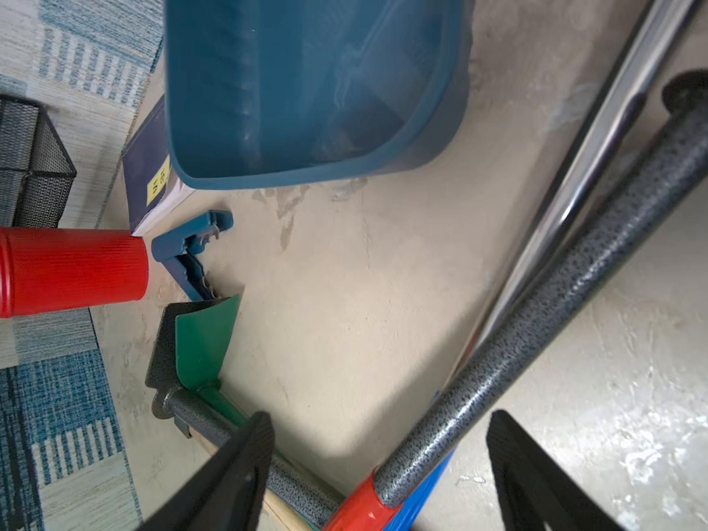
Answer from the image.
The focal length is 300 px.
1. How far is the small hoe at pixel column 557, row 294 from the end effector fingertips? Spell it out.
Ten centimetres
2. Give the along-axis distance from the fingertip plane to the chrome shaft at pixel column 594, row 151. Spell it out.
Nine centimetres
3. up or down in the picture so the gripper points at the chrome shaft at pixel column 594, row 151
Up
